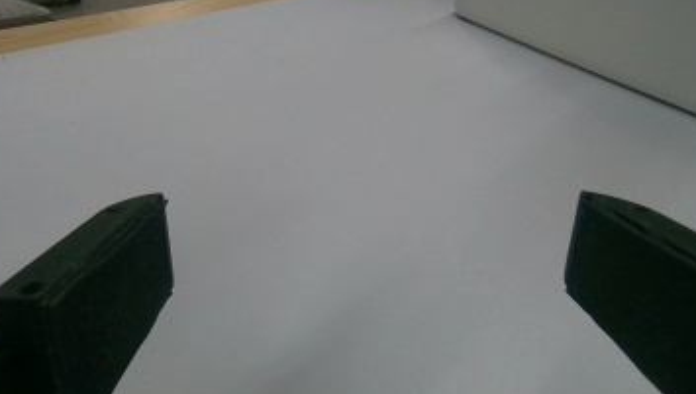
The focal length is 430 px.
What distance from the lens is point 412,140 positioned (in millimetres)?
272

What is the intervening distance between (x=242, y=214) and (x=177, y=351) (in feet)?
0.238

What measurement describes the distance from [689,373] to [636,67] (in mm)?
354

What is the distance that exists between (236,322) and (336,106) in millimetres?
169

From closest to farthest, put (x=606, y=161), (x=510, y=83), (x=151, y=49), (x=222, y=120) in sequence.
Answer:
(x=222, y=120)
(x=606, y=161)
(x=151, y=49)
(x=510, y=83)

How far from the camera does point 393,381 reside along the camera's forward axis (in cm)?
15.9

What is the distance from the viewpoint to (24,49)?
0.960 ft

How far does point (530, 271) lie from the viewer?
0.206 meters

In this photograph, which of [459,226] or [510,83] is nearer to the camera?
[459,226]

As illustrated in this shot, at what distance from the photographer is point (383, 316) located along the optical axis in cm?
17.8

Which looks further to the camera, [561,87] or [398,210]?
[561,87]

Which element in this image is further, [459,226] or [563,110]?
[563,110]

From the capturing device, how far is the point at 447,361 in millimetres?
167

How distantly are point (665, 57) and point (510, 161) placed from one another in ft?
0.587

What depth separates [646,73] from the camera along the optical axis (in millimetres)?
349

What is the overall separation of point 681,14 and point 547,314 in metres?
0.272

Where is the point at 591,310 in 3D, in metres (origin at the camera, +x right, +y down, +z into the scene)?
(0.052, 0.024, 0.095)

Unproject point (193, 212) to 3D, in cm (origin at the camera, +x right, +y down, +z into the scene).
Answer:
(-7.6, 0.8, 20.4)

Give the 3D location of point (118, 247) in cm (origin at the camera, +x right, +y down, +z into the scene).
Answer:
(-3.8, 0.9, 6.9)

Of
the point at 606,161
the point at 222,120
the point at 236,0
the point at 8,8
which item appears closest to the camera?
the point at 222,120

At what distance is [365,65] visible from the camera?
340 millimetres

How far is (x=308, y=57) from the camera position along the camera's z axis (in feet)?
1.106
